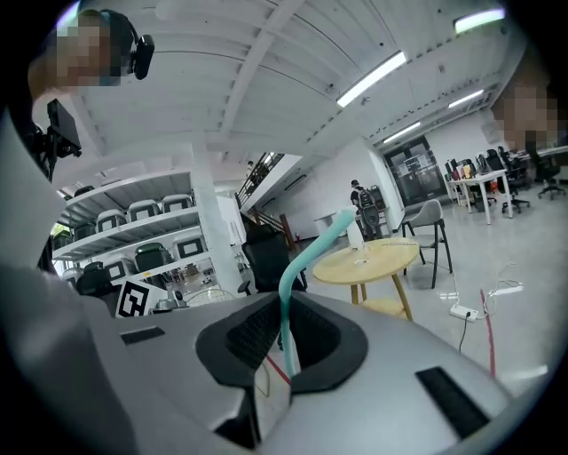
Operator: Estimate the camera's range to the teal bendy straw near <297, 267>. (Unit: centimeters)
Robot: Looks like 10.0 cm.
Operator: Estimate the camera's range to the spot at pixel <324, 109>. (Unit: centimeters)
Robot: Looks like 205.7 cm.
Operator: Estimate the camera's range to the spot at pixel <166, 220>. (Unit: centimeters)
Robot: Looks like 103.4 cm.
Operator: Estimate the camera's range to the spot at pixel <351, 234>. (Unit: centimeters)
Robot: Looks like 81.8 cm.
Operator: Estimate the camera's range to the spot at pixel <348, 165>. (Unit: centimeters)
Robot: Looks like 363.7 cm.
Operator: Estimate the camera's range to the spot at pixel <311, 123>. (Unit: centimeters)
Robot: Looks like 242.7 cm.
